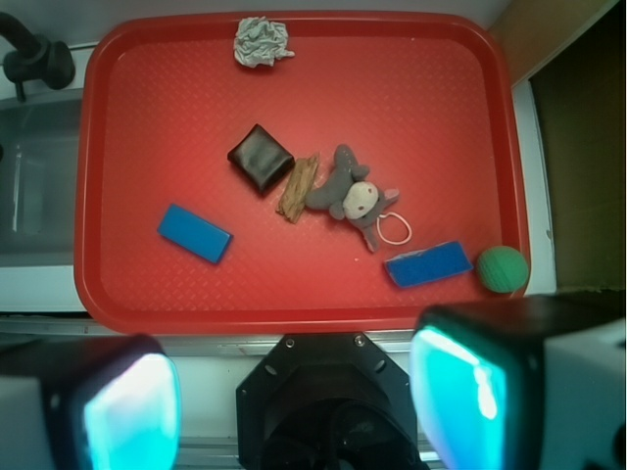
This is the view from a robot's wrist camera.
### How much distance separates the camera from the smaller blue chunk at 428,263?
274 millimetres

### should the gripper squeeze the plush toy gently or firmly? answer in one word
gently

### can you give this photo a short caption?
assorted small objects on a tray

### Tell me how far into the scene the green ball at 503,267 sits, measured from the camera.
258 millimetres

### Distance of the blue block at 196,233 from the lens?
279 millimetres

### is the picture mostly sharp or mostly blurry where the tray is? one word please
sharp

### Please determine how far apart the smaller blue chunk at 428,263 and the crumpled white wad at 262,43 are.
247 millimetres

